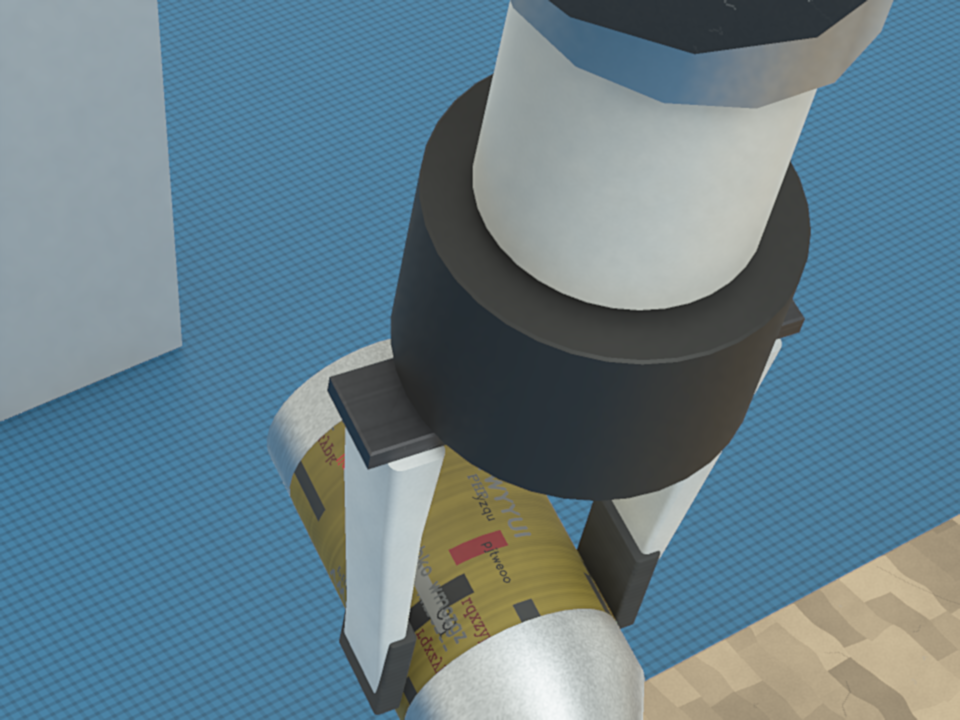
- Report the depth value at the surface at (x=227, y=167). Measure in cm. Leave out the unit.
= 252.6
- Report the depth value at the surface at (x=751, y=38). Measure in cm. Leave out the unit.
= 38.2
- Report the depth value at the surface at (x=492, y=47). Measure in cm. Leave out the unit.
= 269.4
